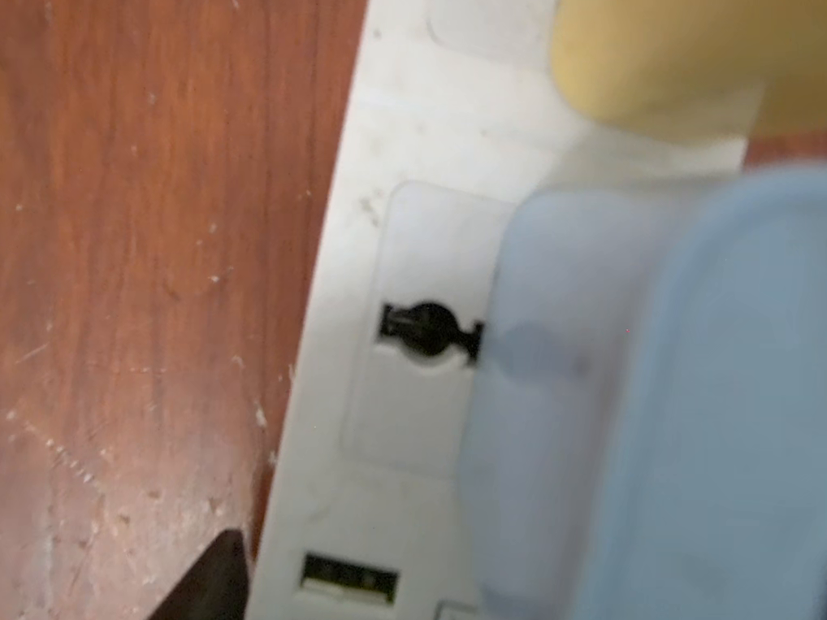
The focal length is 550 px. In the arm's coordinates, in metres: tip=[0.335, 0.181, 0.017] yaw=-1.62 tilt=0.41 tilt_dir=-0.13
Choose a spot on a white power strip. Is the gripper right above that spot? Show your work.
White power strip: pixel (429, 151)
Going straight down, the gripper lands at: (430, 539)
Error right in the picture ≈ -0.002 m
Error up in the picture ≈ 0.065 m
Picture right, in the arm's axes = (cos(yaw), sin(yaw)) = (cos(-1.62), sin(-1.62)) = (-0.049, -0.999)
Picture up, in the arm's axes = (-sin(yaw), cos(yaw)) = (0.999, -0.049)
Move = error right × picture right + error up × picture up = -0.002 × (-0.049, -0.999) + 0.065 × (0.999, -0.049) = (0.065, -0.001) m
New position = tip + move = (0.335, 0.181) + (0.065, -0.001) = (0.400, 0.180) m
Distance to move = √(0.065² + (-0.001)²) = 0.065 m
Lined up (within 0.02 m)? 0.065 ≥ 0.02, so no
